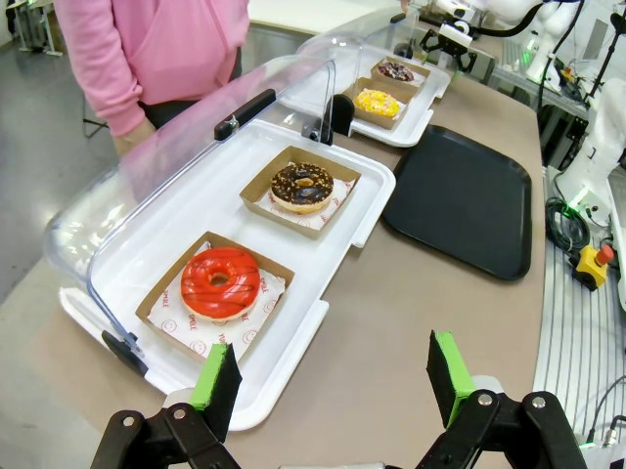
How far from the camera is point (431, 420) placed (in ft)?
1.15

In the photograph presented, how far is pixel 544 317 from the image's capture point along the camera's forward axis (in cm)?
61.4

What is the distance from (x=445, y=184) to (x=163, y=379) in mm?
543

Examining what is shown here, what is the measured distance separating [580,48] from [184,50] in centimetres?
243.5

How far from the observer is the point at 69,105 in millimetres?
2162

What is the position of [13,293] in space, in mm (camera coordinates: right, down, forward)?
(-1365, 245, 1186)

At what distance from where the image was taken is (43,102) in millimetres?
2205

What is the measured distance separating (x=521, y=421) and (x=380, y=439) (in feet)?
0.98

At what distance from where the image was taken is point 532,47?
1.79m

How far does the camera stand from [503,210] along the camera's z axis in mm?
578

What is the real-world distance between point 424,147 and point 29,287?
1.64 meters

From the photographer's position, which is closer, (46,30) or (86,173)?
(86,173)

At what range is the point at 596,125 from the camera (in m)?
0.69

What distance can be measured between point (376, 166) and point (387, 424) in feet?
1.30

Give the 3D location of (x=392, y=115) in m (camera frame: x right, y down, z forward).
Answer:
(0.164, -0.255, 0.686)

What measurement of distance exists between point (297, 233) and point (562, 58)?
2.48 meters

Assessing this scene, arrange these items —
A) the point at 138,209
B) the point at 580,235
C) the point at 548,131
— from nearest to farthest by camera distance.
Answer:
the point at 138,209
the point at 580,235
the point at 548,131

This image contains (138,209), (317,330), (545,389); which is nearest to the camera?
(138,209)

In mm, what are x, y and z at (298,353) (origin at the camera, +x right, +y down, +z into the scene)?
(-15, 123, 370)

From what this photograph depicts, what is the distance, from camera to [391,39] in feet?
2.75

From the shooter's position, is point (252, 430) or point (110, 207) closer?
point (110, 207)

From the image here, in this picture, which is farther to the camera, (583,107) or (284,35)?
(583,107)

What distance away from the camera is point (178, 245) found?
1.533 feet
